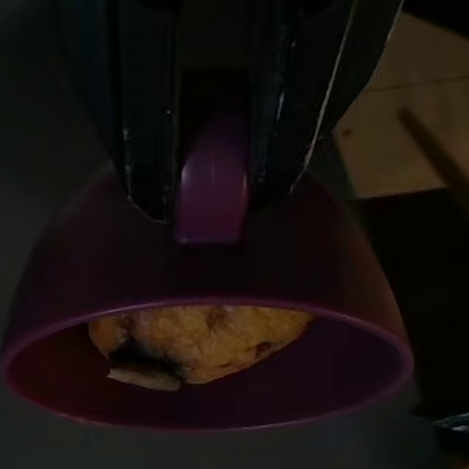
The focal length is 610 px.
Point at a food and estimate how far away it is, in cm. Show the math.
Location: (159, 348)
Edge pixels: (97, 347), (283, 347)
Apparent size = 283 − 97 = 186 px
Physical size ≈ 5.1 cm
Distance = focal length × physical size ÷ apparent size = 610 × 5.1 ÷ 186 = 16.7 cm
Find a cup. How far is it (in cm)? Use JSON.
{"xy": [297, 255], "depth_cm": 10.4}
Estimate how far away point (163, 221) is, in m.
0.102
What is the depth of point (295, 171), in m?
0.091
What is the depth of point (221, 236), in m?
0.099
